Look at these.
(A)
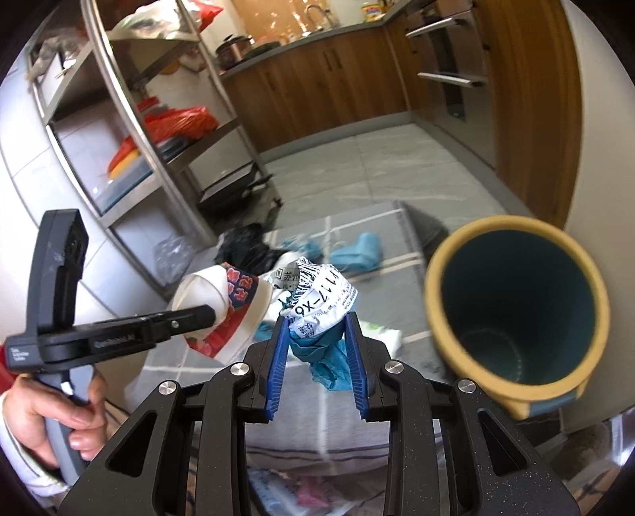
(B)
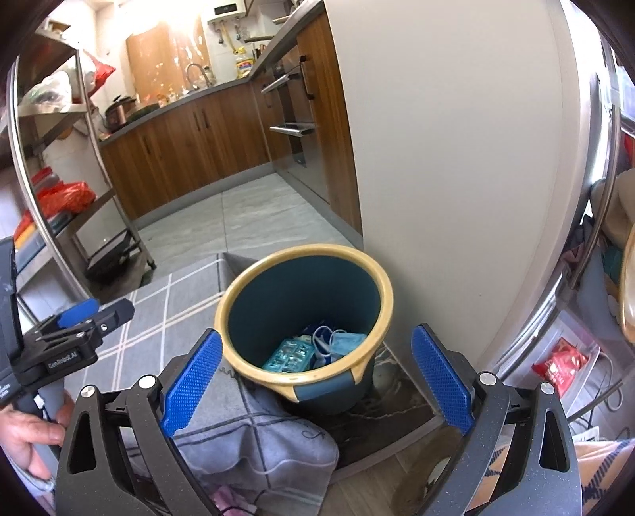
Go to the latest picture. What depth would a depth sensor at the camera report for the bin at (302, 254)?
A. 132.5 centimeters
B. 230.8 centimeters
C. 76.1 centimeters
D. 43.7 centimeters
D

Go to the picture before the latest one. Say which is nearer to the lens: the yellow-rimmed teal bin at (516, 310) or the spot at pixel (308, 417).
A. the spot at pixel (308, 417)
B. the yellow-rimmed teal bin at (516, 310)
A

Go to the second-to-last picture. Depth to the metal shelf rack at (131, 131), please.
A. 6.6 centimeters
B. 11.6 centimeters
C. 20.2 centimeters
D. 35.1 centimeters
D

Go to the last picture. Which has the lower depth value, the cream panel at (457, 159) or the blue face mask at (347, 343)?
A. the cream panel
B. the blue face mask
A

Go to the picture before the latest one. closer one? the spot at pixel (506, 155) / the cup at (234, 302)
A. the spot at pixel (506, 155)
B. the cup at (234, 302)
B

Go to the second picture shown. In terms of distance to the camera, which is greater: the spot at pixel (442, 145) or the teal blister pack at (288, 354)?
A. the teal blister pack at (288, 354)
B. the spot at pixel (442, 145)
A

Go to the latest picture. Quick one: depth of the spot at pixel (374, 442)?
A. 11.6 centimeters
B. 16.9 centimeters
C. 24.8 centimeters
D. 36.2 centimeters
D

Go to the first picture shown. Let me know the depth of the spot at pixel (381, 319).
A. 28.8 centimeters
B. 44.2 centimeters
A

